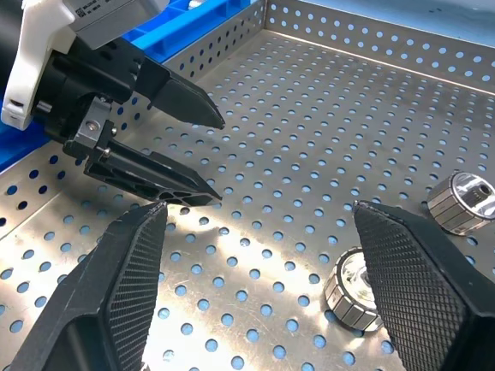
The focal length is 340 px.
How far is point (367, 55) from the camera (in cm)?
37.4
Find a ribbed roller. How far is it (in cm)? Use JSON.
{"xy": [352, 291], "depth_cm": 16.8}
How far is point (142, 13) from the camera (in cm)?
13.0
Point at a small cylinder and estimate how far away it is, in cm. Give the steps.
Pixel: (464, 203)
Endpoints: (447, 178), (480, 227)
Apparent size = sqrt((480 - 447)^2 + (227 - 178)^2) = 59 px
True size ≈ 3.5 cm
Distance from the camera = focal length * true size / apparent size = 340 * 3.5 / 59 = 20.2 cm
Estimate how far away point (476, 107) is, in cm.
32.0
